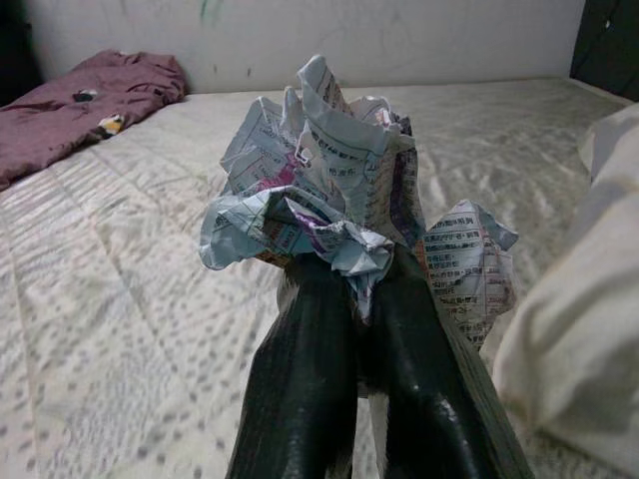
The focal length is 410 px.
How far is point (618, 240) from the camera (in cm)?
24.4
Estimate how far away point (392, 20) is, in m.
1.23
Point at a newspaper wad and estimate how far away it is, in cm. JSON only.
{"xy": [320, 167], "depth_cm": 8.5}
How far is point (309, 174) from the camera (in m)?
0.09
